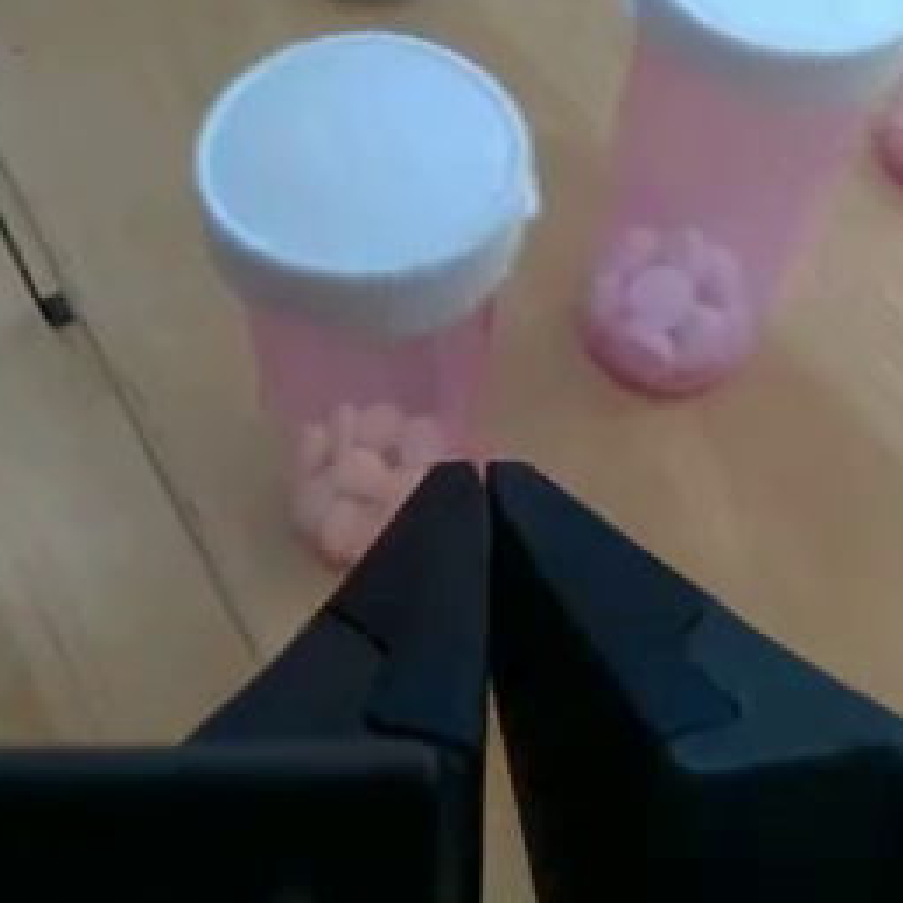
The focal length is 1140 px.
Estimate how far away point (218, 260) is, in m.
0.09
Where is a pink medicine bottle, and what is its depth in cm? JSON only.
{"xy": [362, 141], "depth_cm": 8.9}
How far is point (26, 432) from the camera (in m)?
0.31
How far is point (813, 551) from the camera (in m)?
0.14
